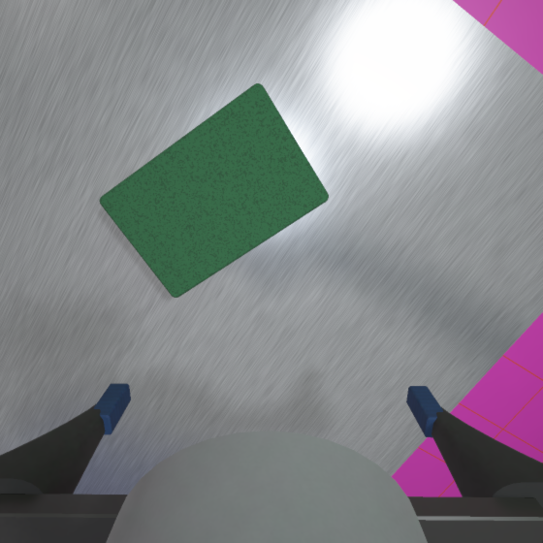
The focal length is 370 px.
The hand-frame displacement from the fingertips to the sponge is 3cm left, 7cm up and 6cm forward.
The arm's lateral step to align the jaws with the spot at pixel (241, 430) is 2cm left.
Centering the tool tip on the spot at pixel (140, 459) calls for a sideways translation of 9cm left.
